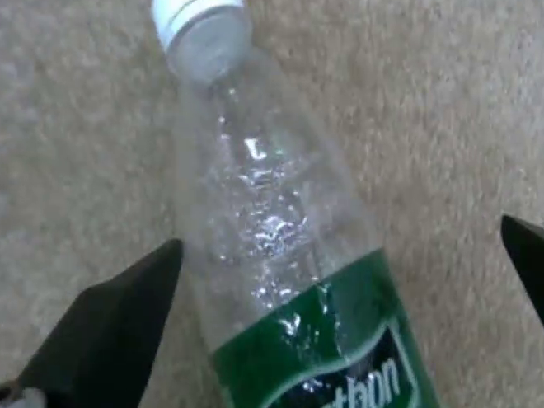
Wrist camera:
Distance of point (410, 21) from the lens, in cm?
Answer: 18.4 cm.
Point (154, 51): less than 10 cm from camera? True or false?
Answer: False.
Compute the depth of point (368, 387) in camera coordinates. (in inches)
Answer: 3.8 in.
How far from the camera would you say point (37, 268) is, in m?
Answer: 0.141 m.
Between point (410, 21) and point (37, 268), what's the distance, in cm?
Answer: 16.7 cm.
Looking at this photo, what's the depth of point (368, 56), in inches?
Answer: 6.9 in.
